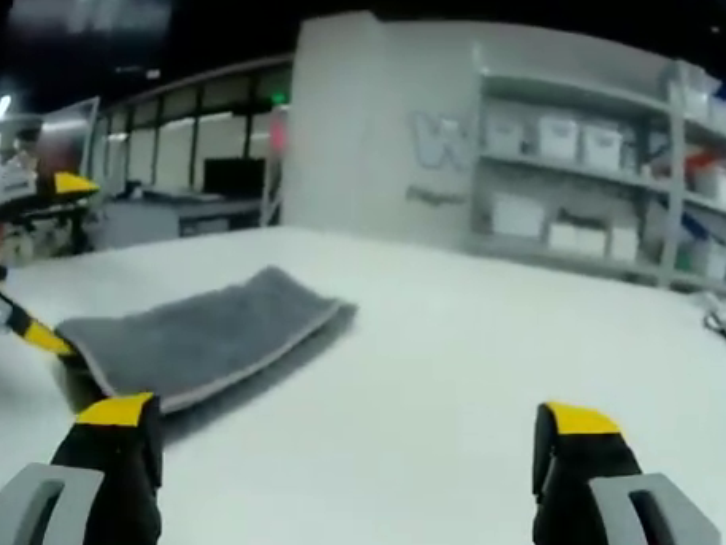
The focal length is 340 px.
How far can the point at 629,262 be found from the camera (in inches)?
72.32

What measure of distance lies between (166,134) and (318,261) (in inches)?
184.47

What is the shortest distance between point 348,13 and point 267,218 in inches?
82.67

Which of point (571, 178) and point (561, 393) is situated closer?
point (561, 393)

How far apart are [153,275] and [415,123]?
2610mm

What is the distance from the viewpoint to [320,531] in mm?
150

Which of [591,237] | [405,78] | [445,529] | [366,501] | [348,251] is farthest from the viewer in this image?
[405,78]

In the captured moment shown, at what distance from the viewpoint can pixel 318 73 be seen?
8.751 ft

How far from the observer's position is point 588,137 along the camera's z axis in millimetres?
1659

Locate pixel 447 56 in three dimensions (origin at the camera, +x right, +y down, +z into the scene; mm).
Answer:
(764, -1847, 2413)

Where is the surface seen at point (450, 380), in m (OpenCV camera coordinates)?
(0.093, 0.114, 0.335)

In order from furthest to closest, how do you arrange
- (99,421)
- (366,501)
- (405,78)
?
(405,78) > (366,501) > (99,421)

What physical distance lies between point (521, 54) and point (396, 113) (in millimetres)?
1271

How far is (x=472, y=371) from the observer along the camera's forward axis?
1.168 feet

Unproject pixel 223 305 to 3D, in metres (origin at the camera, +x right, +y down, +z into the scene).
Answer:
(-0.165, 0.041, 0.374)

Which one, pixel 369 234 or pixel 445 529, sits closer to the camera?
pixel 445 529

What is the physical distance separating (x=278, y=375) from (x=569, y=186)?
2.76 meters

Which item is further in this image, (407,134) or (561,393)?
(407,134)

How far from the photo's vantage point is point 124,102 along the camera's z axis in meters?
4.10

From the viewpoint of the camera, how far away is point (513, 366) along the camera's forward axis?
14.53 inches

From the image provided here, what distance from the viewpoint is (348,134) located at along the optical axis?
9.010 feet

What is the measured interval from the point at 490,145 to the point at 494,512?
7.487 feet

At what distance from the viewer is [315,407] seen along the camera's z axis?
270 millimetres
